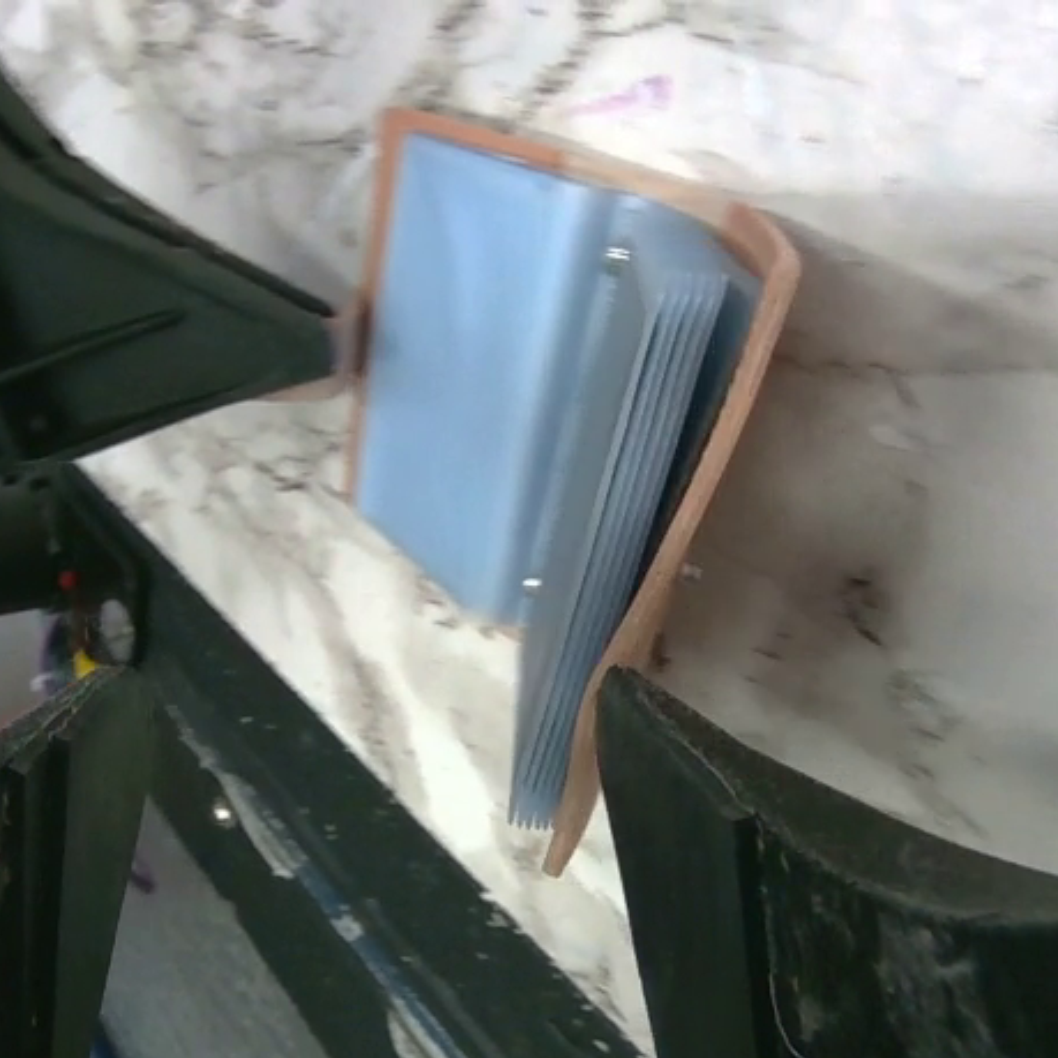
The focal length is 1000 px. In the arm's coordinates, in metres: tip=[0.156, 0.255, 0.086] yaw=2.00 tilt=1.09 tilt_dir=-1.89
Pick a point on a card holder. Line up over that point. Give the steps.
Card holder: at (579, 286)
Where the gripper would land: (696, 603)
Gap right in the image ≈ -0.024 m
Gap up in the image ≈ 0.060 m
Image right, in the arm's axes = (cos(yaw), sin(yaw)) = (cos(2.00), sin(2.00)) = (-0.416, 0.909)
Image up, in the arm's axes = (-sin(yaw), cos(yaw)) = (-0.909, -0.416)
Move = gap right × image right + gap up × image up = -0.024 × (-0.416, 0.909) + 0.060 × (-0.909, -0.416) = (-0.045, -0.047) m
New position = tip + move = (0.156, 0.255) + (-0.045, -0.047) = (0.111, 0.208) m
Length of the move = √((-0.045)² + (-0.047)²) = 0.065 m
Lined up already (within 0.02 m)? 0.065 ≥ 0.02, so no
